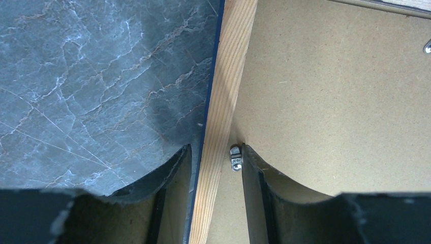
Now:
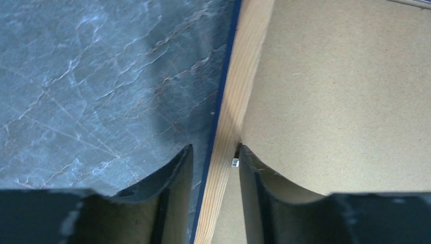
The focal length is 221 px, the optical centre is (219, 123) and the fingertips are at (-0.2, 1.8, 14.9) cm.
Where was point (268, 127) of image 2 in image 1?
[256, 134]
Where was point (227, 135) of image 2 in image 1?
[215, 143]
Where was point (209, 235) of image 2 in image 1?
[203, 239]
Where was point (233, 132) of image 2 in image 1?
[221, 140]
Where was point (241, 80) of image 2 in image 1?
[226, 89]
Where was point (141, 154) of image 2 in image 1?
[131, 164]
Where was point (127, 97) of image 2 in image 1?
[114, 110]
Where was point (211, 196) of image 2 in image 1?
[203, 203]
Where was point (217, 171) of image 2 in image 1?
[207, 178]
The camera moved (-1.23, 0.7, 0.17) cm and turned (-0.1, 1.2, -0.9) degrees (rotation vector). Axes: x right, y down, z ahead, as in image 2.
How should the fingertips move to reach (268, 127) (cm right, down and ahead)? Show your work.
Match in image 1: (256, 134)
Lens distortion: small
With the camera's turn undone = (256, 134) rotated by (0.1, -1.2, 0.9) degrees = (251, 134)
Parallax in x = 251 - 268 = -17 px
Pixels from centre = 251 - 219 = 32 px
Depth = (focal length · move right - pixels from centre · move ahead) / parallax = (221 · (-1.23) - 32 · 0.17) / (-17) = (-271.83 - 5.44) / (-17) = -277.27 / (-17) = 16.3 cm
Right of the camera = (x - centre x) · depth / focal length = (268 - 219) · 16.3 / 221 = 3.6 cm
Down from the camera = (y - centre y) · depth / focal length = (127 - 123) · 16.3 / 221 = 0.3 cm
Offset = (right, down, depth) - fingertips = (3.6, 0.3, 16.3) - (-0.2, 1.8, 14.9) = (3.8, -1.5, 1.4) cm
Is that point where the fingertips would close? no
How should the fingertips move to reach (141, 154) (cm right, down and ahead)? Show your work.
Match in image 1: (131, 164)
Lens distortion: small
With the camera's turn undone = (131, 164) rotated by (0.1, -1.2, 0.9) degrees = (125, 163)
Parallax in x = 125 - 141 = -16 px
Pixels from centre = 125 - 219 = -94 px
Depth = (focal length · move right - pixels from centre · move ahead) / parallax = (221 · (-1.23) - (-94) · 0.17) / (-16) = (-271.83 - (-15.98)) / (-16) = -255.85 / (-16) = 16.0 cm
Right of the camera = (x - centre x) · depth / focal length = (141 - 219) · 16.0 / 221 = -5.6 cm
Down from the camera = (y - centre y) · depth / focal length = (154 - 123) · 16.0 / 221 = 2.2 cm
Offset = (right, down, depth) - fingertips = (-5.6, 2.2, 16.0) - (-0.2, 1.8, 14.9) = (-5.4, 0.4, 1.1) cm
Is that point where the fingertips would close? no
